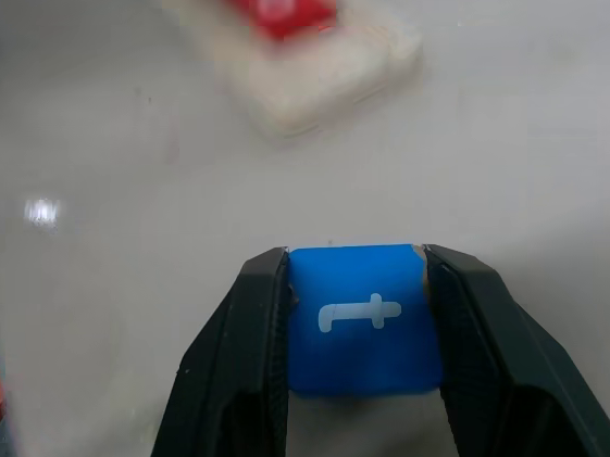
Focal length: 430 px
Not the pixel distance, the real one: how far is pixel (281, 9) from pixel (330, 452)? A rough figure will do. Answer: 14 centimetres.
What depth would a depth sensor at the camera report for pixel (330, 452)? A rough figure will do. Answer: 9 centimetres.
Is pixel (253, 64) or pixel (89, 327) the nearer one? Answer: Pixel (89, 327).
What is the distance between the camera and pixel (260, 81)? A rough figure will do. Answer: 14 centimetres.
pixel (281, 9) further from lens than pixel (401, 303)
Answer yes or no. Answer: Yes.
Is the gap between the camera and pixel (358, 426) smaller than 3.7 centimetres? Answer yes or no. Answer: No.
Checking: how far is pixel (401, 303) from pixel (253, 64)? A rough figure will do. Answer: 10 centimetres.
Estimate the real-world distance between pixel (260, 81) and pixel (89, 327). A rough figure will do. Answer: 9 centimetres.
